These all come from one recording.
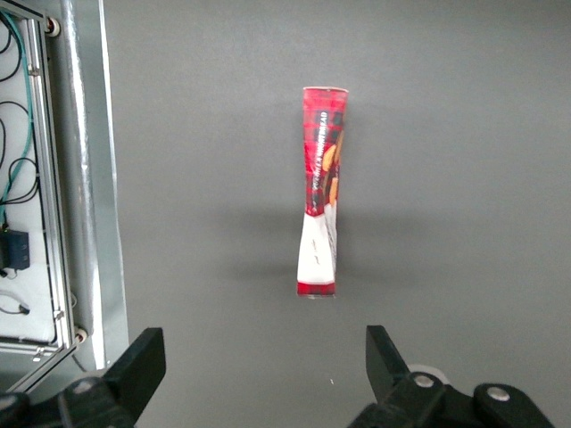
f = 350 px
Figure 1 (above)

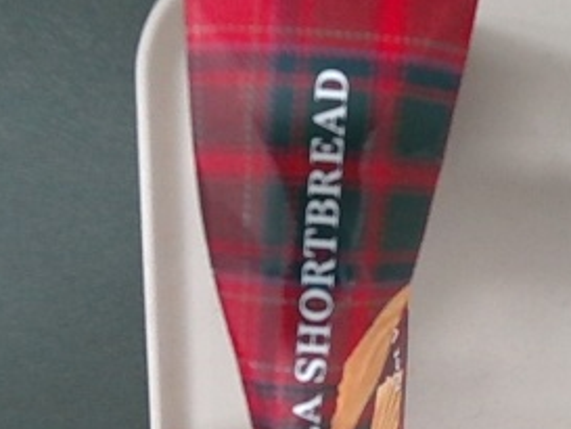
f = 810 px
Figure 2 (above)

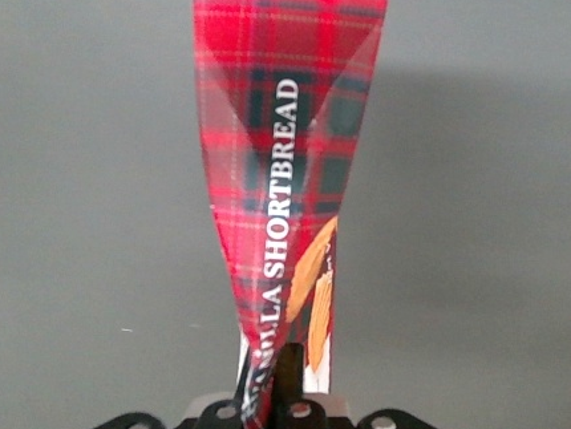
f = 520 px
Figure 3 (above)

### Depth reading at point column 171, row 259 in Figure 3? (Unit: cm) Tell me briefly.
About 57.9 centimetres from the camera.

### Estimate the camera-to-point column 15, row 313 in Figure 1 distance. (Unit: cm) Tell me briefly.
128.3 centimetres.

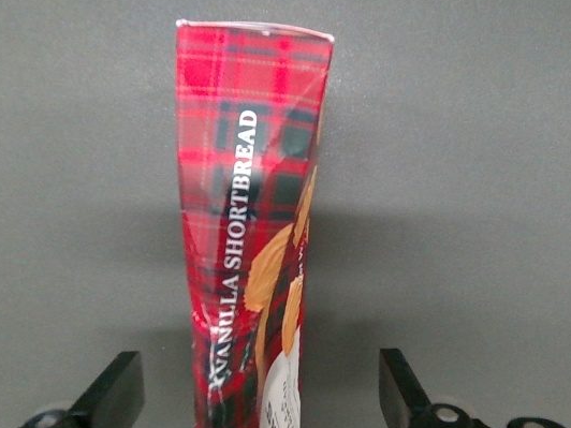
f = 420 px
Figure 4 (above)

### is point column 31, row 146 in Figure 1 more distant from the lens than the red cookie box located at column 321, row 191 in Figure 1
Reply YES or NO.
YES

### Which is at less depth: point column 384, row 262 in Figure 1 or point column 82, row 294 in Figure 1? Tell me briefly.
Looks like point column 384, row 262 in Figure 1.

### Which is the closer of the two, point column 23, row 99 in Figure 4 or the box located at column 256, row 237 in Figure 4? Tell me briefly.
The box located at column 256, row 237 in Figure 4, I think.

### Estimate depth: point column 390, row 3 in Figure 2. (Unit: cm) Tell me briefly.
Its depth is about 10.3 centimetres.

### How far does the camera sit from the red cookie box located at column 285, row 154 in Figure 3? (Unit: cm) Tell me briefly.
It's roughly 10.4 centimetres from the lens.

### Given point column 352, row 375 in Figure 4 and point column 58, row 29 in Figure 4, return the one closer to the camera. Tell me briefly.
Point column 58, row 29 in Figure 4 is closer.

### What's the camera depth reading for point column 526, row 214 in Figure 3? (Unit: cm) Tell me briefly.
That's 52.2 centimetres.

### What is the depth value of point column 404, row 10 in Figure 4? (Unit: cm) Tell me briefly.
Point column 404, row 10 in Figure 4 sits about 20.5 centimetres away.

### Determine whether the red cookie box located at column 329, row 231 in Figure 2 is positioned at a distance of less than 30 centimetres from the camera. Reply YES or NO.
YES

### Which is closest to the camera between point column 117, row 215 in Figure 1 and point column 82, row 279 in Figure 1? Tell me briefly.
The closer one is point column 117, row 215 in Figure 1.

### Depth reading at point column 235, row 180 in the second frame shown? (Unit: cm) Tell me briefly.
It's roughly 10.7 centimetres from the lens.

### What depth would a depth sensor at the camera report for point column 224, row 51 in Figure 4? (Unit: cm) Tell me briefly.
I'd say 10.2 centimetres.

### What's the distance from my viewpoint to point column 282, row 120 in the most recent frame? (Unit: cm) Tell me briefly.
Estimated at 10.6 centimetres.

